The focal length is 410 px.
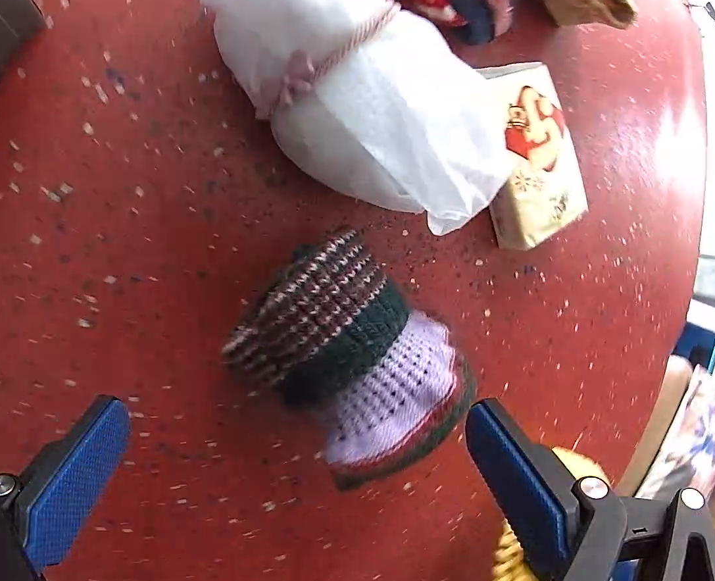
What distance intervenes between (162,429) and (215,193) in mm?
91

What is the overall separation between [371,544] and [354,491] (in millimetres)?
43

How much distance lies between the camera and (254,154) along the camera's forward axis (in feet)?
0.437

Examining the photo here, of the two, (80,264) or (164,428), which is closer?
(80,264)

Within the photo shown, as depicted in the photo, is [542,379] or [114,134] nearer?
[114,134]

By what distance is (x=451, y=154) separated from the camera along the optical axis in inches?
4.26

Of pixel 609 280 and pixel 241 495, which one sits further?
pixel 609 280

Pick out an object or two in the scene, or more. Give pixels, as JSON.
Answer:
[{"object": "knitted hat", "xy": [345, 353]}]

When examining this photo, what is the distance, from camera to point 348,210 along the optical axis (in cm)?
15.0

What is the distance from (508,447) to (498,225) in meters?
0.108

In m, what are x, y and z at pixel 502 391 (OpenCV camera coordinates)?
(0.076, 0.051, 0.197)

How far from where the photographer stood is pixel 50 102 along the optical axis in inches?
3.97

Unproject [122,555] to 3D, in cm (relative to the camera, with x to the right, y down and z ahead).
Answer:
(-10.3, 12.6, 13.6)

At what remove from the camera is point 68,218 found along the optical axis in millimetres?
111

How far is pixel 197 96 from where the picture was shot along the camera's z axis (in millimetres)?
122

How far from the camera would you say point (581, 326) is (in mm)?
216

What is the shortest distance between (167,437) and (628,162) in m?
0.304

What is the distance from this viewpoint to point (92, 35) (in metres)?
0.102
